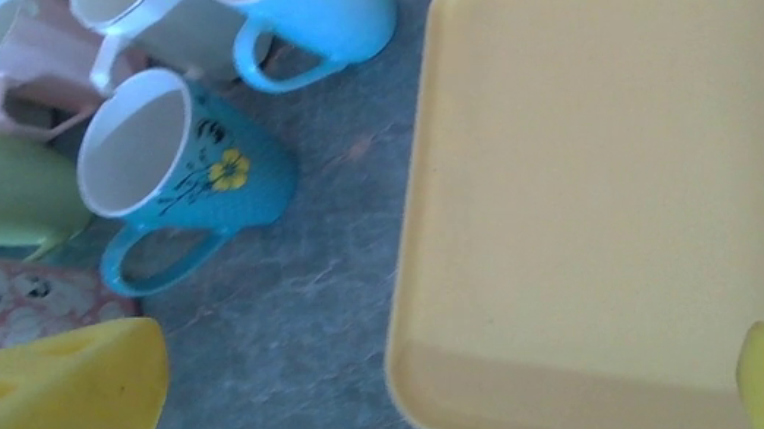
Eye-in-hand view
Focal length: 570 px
Measured along the approach axis, the fingertips are short of the white mug near 155,16 by 26.6 cm.
The approach-axis offset between the TCP and the pink mug near 38,56 is 30.7 cm.
The approach depth from the fingertips to the light blue mug near 331,13 is about 25.5 cm.
The remaining forward travel before the fingers are even with the green mug near 31,204 is 27.2 cm.
